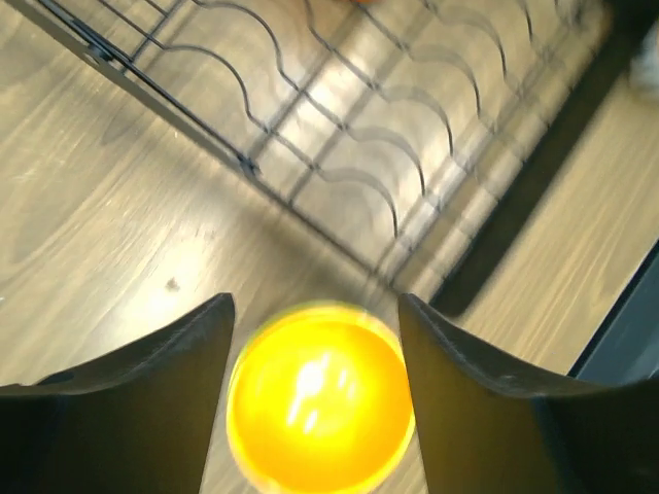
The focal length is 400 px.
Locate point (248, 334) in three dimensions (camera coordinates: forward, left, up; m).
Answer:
(0.287, 0.059, -0.059)

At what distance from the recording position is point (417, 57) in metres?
0.301

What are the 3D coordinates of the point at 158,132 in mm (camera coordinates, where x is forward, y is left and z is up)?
(269, 117, 80)

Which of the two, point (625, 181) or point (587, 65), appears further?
point (625, 181)

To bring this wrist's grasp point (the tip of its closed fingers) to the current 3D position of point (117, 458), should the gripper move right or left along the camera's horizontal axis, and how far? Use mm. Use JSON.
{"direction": "left", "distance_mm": 31}

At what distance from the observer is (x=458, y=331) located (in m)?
0.105

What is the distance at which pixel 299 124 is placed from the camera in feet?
0.940

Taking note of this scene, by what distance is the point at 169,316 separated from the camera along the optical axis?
27.6cm

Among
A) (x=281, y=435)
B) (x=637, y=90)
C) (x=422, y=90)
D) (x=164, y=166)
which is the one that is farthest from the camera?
(x=637, y=90)

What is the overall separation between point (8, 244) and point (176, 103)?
140mm

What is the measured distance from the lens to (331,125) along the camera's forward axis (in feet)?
0.954

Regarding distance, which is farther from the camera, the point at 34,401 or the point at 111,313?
the point at 111,313

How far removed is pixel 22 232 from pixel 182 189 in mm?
103

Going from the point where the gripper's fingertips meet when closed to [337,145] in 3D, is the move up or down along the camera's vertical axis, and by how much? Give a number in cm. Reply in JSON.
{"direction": "up", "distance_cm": 9.6}

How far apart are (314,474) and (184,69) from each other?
0.274 meters

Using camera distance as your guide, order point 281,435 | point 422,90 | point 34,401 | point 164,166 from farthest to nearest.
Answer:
point 422,90, point 164,166, point 281,435, point 34,401

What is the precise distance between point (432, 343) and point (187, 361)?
0.202 ft

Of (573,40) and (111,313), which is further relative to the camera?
(573,40)

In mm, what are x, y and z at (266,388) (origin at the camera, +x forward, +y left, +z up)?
(249, 41, -85)

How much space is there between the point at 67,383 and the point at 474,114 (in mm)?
316

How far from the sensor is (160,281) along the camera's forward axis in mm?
273

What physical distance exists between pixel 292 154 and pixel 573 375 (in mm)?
299

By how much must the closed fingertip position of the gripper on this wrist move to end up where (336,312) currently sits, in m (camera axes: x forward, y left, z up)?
(0.084, -0.009, -0.016)

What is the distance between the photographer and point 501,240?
0.262m

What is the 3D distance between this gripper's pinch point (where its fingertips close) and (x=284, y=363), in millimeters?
119

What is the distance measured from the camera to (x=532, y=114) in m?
0.310

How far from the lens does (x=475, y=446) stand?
70 millimetres
